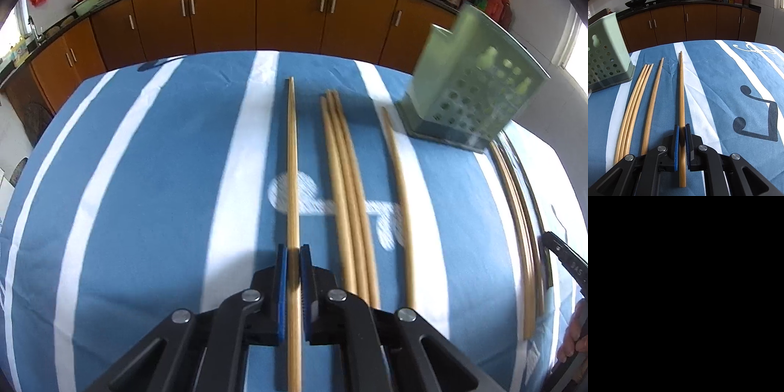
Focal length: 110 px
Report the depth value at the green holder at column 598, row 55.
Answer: 5.0 inches
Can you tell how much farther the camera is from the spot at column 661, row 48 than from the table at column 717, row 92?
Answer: 4.2 inches
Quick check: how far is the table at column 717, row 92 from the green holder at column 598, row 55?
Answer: 8.4 inches
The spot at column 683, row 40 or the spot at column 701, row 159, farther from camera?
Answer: the spot at column 683, row 40
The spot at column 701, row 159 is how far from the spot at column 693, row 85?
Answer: 4.8 inches
